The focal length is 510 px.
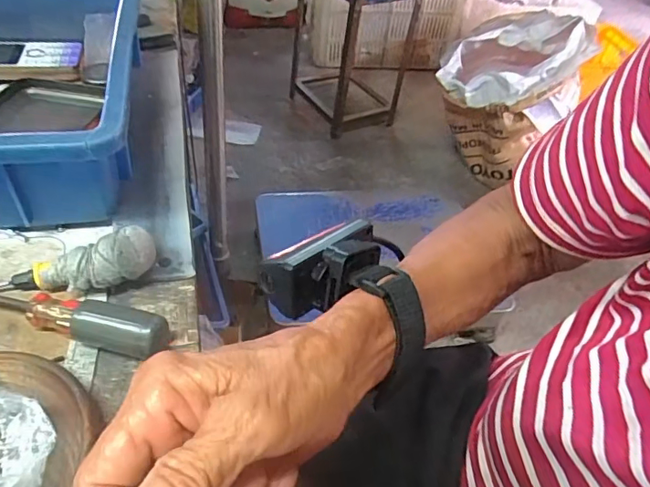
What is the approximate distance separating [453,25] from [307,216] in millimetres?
1121

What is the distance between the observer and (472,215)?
12.97 inches

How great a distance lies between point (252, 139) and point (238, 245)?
0.479 meters

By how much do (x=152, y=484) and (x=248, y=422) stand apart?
0.037 metres

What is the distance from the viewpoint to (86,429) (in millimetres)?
220

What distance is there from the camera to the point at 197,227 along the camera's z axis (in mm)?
1010

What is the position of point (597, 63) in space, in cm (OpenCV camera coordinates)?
(79.8, -53.1, 156.4)

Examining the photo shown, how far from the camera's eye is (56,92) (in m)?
0.437

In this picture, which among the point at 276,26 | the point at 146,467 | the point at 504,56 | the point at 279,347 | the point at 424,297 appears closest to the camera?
the point at 146,467

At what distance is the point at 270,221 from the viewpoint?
1.211 metres

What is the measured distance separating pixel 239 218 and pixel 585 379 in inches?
43.77

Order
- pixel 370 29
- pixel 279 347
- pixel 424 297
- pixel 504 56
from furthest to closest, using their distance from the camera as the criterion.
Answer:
pixel 370 29 > pixel 504 56 > pixel 424 297 > pixel 279 347

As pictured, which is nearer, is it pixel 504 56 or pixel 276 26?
pixel 504 56

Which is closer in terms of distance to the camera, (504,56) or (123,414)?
(123,414)

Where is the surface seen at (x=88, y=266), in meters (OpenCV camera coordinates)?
(-0.138, 0.014, 0.286)

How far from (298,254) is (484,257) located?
0.114 meters

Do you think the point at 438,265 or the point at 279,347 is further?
the point at 438,265

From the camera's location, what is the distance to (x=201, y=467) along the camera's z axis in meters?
0.162

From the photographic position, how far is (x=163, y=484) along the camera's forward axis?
0.159 m

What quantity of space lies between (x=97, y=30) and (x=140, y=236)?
246 millimetres

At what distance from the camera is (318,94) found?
6.251 feet

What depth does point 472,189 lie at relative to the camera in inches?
58.65

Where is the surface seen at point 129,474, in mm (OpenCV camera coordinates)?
(-66, 78, 165)
